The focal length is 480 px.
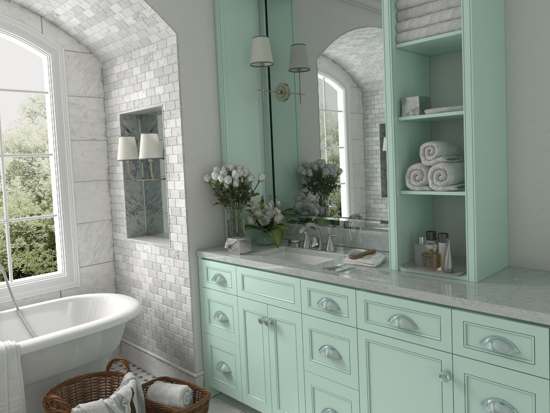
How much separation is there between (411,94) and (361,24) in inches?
30.3

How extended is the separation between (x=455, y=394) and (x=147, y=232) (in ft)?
9.67

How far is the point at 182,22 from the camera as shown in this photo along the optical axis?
138 inches

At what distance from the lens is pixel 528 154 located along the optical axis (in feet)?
8.47

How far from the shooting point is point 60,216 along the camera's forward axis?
407 cm

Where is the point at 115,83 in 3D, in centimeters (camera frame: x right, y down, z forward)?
(-140, -90, 417)

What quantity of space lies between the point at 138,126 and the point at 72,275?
56.3 inches

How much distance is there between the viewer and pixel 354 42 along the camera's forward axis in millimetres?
3321

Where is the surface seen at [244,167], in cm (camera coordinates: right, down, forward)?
(-23, -14, 354)

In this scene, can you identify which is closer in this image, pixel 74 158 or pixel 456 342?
pixel 456 342

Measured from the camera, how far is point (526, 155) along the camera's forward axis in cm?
259

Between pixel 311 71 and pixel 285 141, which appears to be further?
pixel 285 141

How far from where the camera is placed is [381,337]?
2478 millimetres

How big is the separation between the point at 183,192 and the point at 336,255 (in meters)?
1.21

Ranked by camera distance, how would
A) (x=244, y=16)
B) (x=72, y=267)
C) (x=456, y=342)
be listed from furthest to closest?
(x=72, y=267)
(x=244, y=16)
(x=456, y=342)

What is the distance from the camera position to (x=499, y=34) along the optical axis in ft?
8.42

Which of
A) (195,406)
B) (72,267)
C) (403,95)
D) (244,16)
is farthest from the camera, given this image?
(72,267)

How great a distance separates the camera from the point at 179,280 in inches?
144

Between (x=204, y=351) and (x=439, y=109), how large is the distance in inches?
96.5

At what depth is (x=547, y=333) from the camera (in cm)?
191

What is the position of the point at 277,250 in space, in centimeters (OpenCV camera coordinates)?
(2, 48, 357)

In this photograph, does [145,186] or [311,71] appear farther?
[145,186]

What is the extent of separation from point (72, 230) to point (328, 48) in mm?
2650
